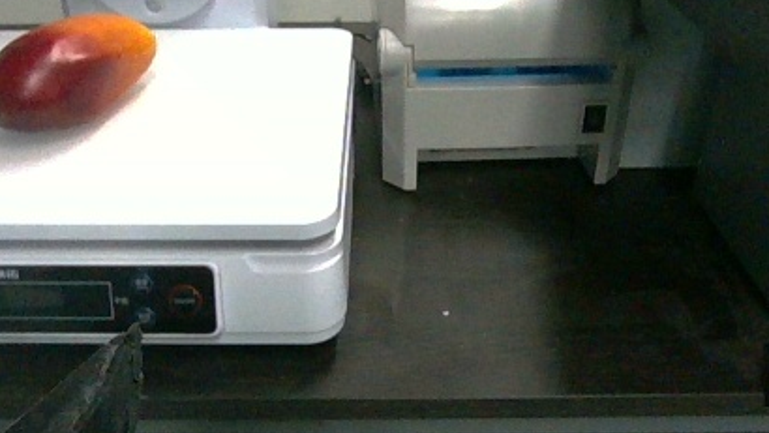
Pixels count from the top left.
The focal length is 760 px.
**tcp to the mango at (62,72) along the approach axis, how far
A: 14.9 centimeters B: 31.2 centimeters C: 65.7 centimeters D: 7.1 centimeters**
B

**Is the mango at (62,72) left or right of the robot hand?
A: right B: left**
B

